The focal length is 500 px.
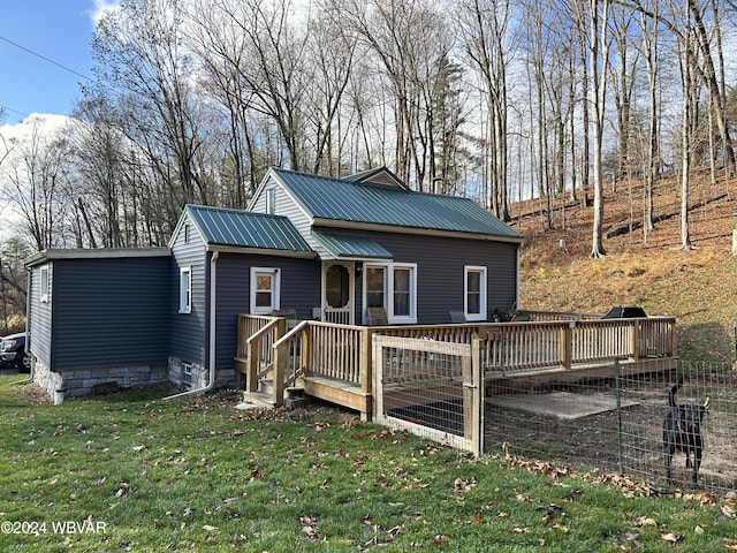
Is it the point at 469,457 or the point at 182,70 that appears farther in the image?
the point at 182,70

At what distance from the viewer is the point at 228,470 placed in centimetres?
538

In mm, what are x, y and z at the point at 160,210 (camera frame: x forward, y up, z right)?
(28438, 3778, -11861)

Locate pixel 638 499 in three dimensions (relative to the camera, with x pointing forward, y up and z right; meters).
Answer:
(4.34, -1.94, 2.35)

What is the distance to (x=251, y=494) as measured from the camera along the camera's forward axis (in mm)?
4684

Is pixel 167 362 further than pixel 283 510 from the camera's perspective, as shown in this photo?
Yes

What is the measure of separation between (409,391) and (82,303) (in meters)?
7.93

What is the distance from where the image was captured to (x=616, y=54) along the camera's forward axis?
87.4 ft

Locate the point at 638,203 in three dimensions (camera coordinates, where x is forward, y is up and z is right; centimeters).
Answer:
(2762, 405, 1497)

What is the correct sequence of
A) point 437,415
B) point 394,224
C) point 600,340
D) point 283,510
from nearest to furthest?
1. point 283,510
2. point 437,415
3. point 600,340
4. point 394,224

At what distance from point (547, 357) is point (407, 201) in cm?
671

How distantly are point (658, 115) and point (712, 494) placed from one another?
25.2m

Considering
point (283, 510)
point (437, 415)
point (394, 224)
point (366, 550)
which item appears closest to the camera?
point (366, 550)

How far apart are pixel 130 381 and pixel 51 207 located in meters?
26.7

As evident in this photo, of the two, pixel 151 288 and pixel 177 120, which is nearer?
pixel 151 288

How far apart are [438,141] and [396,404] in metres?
26.0

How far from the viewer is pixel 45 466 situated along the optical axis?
5.69 m

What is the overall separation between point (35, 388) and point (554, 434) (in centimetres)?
1283

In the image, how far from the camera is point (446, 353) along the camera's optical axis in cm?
638

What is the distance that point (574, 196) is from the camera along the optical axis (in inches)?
1293

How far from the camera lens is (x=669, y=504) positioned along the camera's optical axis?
4.23m

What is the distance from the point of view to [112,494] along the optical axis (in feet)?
15.6

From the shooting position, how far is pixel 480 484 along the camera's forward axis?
4.79m
